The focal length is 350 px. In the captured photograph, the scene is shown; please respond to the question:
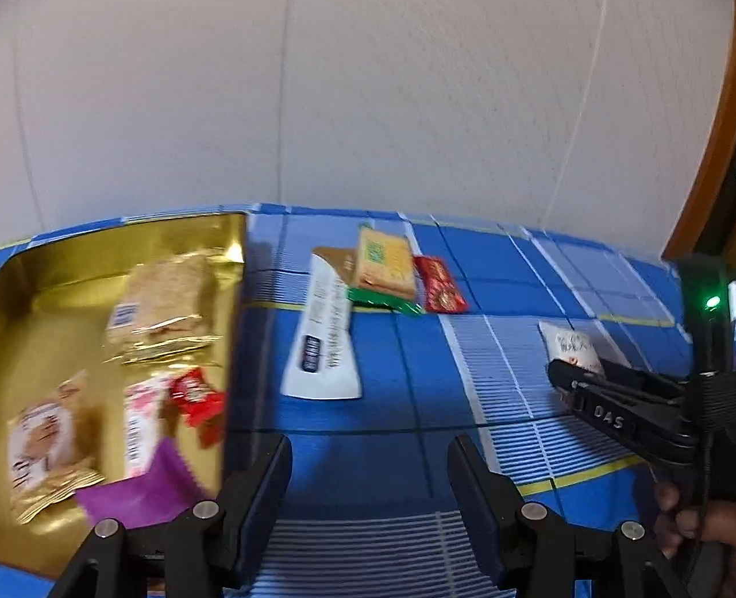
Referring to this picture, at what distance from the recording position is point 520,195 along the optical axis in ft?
1.52

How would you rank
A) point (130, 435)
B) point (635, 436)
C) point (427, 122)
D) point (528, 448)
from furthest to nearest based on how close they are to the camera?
point (427, 122), point (528, 448), point (130, 435), point (635, 436)

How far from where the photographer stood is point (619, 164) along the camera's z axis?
0.43 m

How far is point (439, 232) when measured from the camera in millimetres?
389

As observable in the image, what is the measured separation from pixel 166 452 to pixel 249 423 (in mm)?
62

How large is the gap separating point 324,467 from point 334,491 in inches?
0.56

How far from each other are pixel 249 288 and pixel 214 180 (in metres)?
0.21

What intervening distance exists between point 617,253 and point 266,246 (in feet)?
1.61

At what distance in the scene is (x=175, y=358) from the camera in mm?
202

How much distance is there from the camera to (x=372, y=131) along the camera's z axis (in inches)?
15.39

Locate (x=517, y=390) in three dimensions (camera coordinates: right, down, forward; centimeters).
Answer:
(10.3, 6.1, 22.2)

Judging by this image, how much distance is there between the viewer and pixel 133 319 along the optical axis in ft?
0.65

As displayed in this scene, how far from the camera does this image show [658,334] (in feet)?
1.00

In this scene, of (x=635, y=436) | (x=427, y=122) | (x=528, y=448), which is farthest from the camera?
(x=427, y=122)

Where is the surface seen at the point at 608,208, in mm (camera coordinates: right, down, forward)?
(399, -166, 483)

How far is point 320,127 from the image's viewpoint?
381 mm

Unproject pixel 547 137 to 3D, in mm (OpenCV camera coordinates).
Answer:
(242, -232, 407)

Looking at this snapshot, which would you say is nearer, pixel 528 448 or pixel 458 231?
pixel 528 448

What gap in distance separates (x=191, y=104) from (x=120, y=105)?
9.8 cm

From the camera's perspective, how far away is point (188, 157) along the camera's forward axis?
37.0 cm

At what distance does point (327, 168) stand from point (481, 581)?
42.8cm

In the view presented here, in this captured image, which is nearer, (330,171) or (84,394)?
(84,394)

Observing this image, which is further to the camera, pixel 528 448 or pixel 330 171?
pixel 330 171
